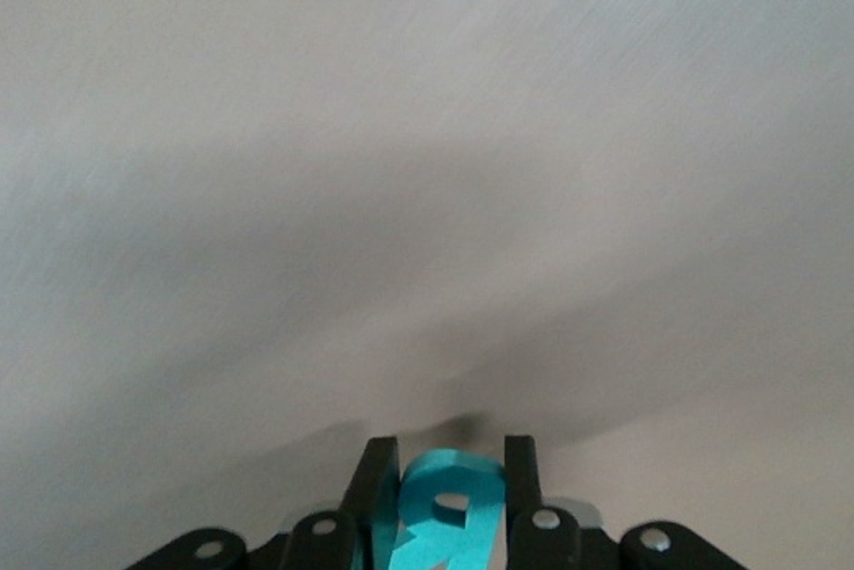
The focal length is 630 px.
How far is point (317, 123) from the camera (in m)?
0.160
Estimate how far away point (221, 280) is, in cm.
16.5
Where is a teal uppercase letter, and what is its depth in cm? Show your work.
Location: (446, 536)
Endpoints: (435, 567), (462, 452)
Span in pixels = √((462 − 435)² + (567 − 452)²) = 118 px
Real span ≈ 2.8 cm
Distance from the camera = focal length × real span ÷ span in pixels = 630 × 2.8 ÷ 118 = 14.9 cm
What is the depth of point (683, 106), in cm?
16.8
